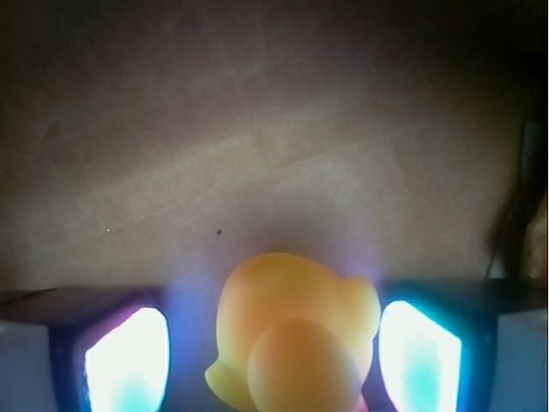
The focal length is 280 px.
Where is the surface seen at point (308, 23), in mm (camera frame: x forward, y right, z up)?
(74, 13, 51)

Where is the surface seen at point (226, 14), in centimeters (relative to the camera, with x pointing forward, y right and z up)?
(7.4, -0.9, 5.3)

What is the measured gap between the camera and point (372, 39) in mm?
75

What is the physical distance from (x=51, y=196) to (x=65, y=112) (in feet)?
0.08

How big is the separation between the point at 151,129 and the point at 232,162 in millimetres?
24

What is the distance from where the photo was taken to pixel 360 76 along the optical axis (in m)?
0.07

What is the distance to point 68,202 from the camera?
7.5 centimetres

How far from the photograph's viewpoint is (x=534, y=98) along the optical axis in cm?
7.7

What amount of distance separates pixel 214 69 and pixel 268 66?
1.5cm

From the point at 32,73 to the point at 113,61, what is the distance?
0.081ft

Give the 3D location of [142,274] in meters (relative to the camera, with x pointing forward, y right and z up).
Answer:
(0.077, -0.033, -0.018)

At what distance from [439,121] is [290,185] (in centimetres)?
4.6

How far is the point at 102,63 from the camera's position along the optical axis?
0.07 metres

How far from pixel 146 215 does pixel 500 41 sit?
117 millimetres

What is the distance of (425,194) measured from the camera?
0.08 m

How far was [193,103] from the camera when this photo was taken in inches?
2.94

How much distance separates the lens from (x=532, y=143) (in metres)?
0.08

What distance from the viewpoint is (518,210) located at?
0.08 m
